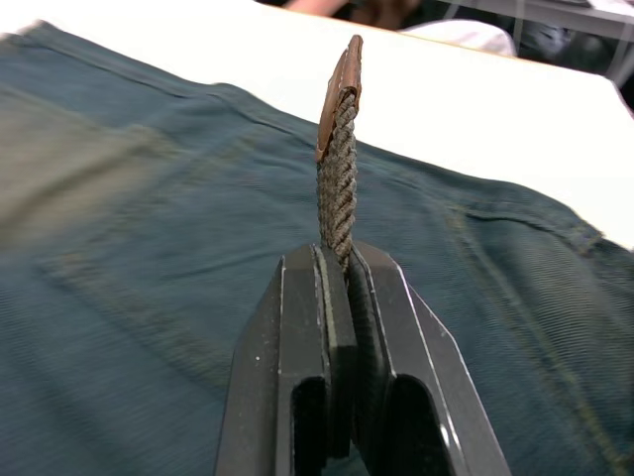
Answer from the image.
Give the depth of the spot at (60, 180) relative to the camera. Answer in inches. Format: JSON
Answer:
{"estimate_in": 8.0}
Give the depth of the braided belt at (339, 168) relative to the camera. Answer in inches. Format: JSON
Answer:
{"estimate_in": 3.8}
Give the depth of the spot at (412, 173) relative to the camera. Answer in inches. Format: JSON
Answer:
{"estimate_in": 9.4}
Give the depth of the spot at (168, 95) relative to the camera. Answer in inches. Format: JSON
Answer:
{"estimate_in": 11.2}
